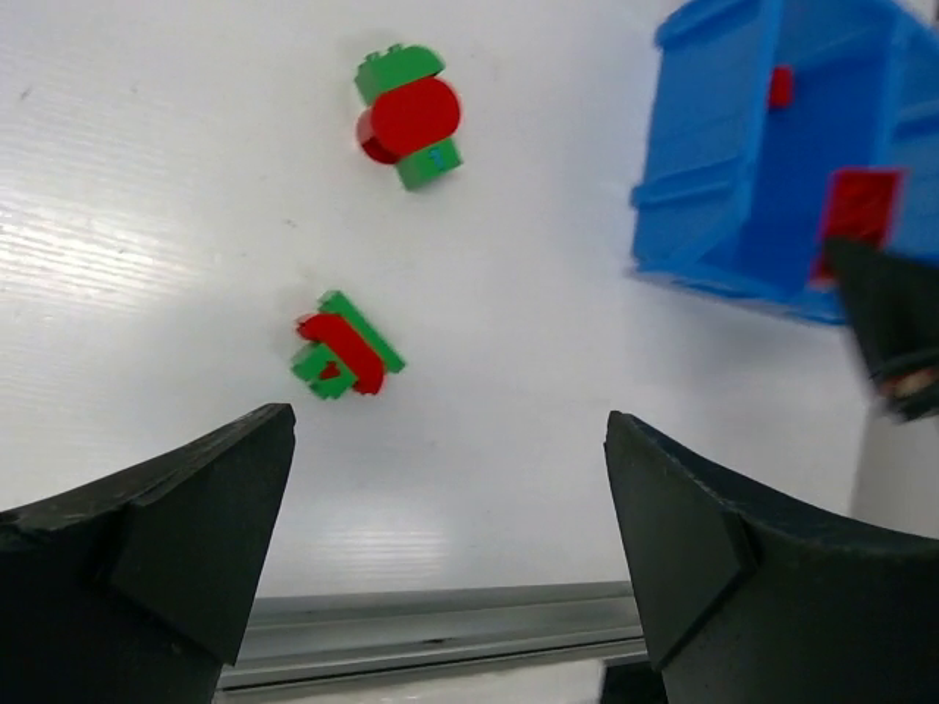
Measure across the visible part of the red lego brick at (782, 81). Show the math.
Physical span ≈ 3.5 cm
Opposite edges: (782, 66), (782, 107)
Span in the image = 107 - 66 = 41 px
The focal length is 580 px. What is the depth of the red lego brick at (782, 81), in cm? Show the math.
Distance from the camera = focal length · physical span / span in the image = 580 · 3.5 / 41 = 49.5 cm
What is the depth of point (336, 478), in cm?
38.3
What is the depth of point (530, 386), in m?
0.45
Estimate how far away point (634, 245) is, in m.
0.48
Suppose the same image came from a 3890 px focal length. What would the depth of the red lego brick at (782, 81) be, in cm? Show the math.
Distance from the camera = focal length · physical span / span in the image = 3890 · 3.5 / 41 = 332.1 cm
